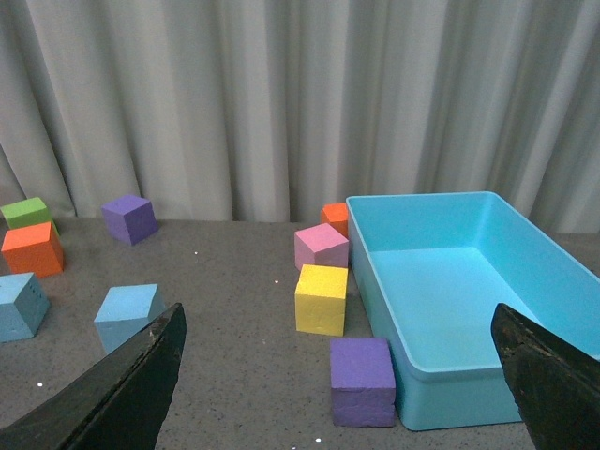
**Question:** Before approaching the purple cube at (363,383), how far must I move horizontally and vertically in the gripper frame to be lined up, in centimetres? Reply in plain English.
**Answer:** The alignment correction needed for the purple cube at (363,383) in the gripper's frame is 4.8 centimetres to the right and 21.6 centimetres down.

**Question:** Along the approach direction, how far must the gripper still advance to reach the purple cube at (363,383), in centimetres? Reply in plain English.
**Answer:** Along the gripper's pointing direction, the purple cube at (363,383) lies ahead of the fingertips by 14.3 centimetres.

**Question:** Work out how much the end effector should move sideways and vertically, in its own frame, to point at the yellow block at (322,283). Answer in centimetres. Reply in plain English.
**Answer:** To line the gripper up with the yellow block at (322,283) in its own frame, it should move 1.7 centimetres to the right and 21.1 centimetres down.

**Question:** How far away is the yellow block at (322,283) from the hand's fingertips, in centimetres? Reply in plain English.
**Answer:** The distance separating the yellow block at (322,283) from the fingertips is 35.1 centimetres.

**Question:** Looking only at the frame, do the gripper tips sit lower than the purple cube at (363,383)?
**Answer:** No.

